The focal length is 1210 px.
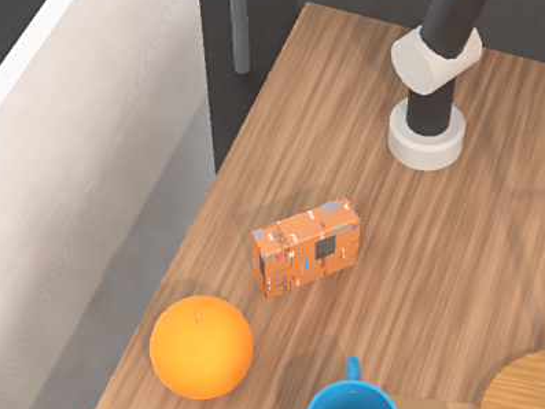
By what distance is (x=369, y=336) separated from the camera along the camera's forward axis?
3.297ft

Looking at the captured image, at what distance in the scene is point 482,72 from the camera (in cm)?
117.5

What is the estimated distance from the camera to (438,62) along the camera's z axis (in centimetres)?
99.4

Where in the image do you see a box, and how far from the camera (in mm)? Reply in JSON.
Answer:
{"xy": [305, 246], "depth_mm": 990}

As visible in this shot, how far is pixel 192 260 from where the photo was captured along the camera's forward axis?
1.053 m

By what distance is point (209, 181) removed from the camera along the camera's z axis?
156.6 centimetres

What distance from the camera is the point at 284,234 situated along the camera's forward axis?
986 mm
